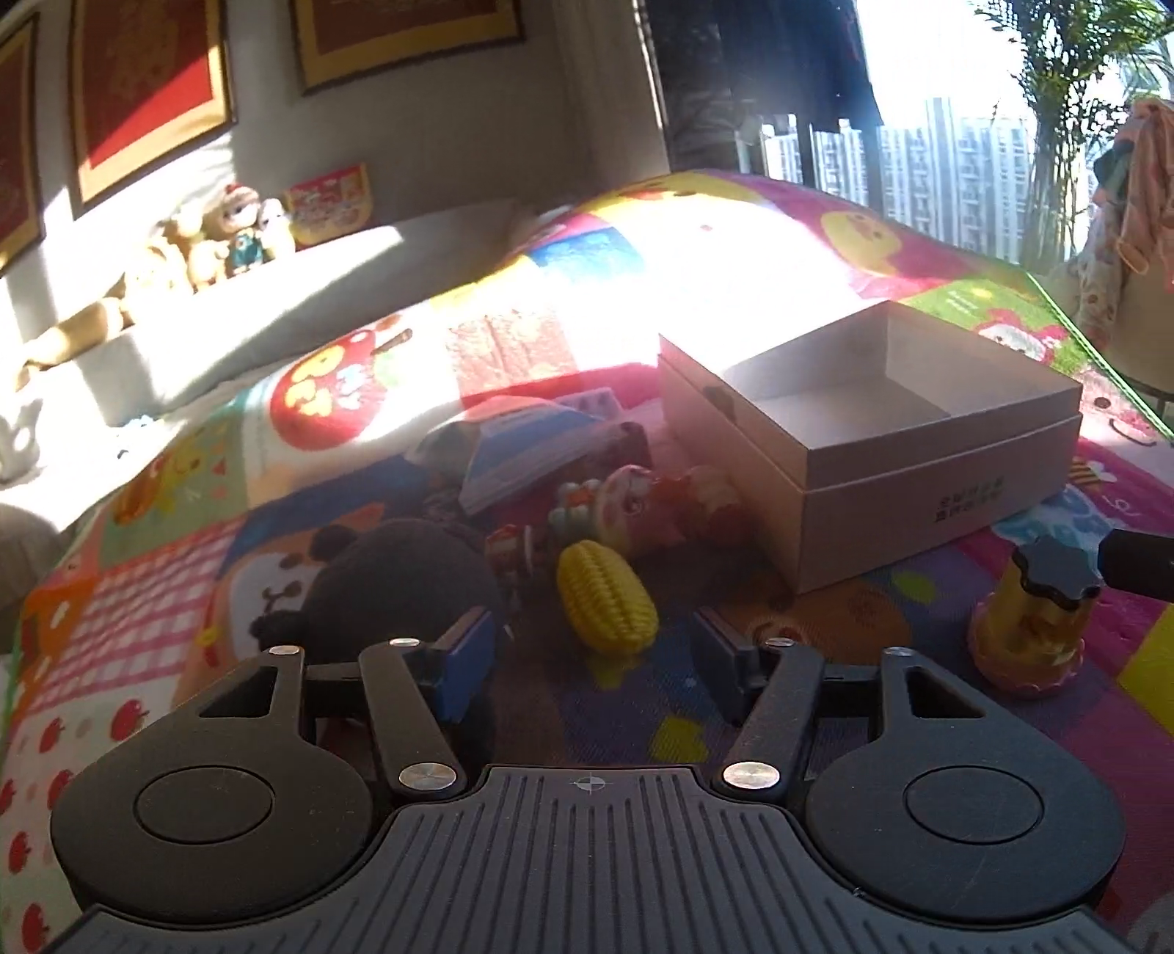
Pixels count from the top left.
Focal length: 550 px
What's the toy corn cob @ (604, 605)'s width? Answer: 3.2 centimeters
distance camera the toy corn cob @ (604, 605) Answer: 20.2 centimeters
